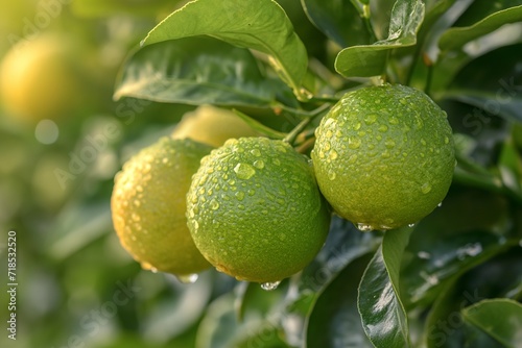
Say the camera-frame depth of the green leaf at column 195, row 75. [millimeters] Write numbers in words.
Five hundred forty-one millimetres.
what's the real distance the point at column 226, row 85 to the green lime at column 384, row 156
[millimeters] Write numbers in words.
One hundred thirty-four millimetres.
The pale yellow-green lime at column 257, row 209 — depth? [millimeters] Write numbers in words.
Four hundred thirty millimetres.
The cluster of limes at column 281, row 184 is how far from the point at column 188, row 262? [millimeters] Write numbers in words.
Seventy-six millimetres.
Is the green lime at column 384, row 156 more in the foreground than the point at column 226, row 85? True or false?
True.
